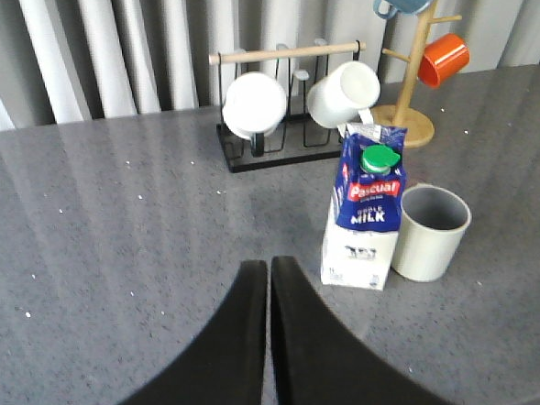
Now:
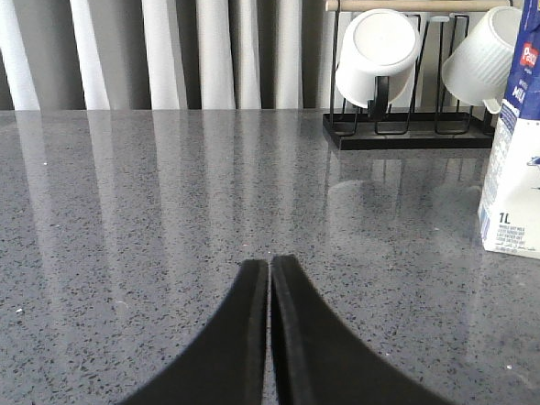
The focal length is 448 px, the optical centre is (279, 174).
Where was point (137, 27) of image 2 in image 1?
[26, 48]
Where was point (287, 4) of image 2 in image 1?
[172, 22]
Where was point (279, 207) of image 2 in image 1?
[188, 258]
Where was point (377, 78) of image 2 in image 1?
[254, 133]
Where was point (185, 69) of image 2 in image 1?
[82, 82]
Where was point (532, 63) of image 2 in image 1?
[344, 186]
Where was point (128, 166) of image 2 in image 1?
[59, 220]
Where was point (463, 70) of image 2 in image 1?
[321, 108]
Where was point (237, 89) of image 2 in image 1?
[136, 96]
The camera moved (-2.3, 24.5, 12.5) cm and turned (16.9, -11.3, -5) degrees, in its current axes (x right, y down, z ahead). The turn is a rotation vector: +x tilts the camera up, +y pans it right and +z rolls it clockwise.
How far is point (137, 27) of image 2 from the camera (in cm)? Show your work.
Same point in image 1: (26, 48)
Lens distortion: small
Without the rotation = (26, 48) rotated by (-16.9, 11.3, 5) degrees = (145, 173)
Parallax in y = 173 - 27 = 146 px
Pixels from centre = 173 - 174 = -1 px
Depth = (focal length · move down - pixels from centre · move ahead) / parallax = (448 · 24.5 - (-1) · 12.5) / 146 = (10976 - (-12.5)) / 146 = 10988.5 / 146 = 75.3 cm
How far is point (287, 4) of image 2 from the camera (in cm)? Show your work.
Same point in image 1: (172, 22)
Lens distortion: small
Without the rotation = (172, 22) rotated by (-16.9, 11.3, 5) degrees = (273, 157)
Parallax in y = 157 - 4 = 153 px
Pixels from centre = 157 - 174 = -17 px
Depth = (focal length · move down - pixels from centre · move ahead) / parallax = (448 · 24.5 - (-17) · 12.5) / 153 = (10976 - (-212.5)) / 153 = 11188.5 / 153 = 73.1 cm
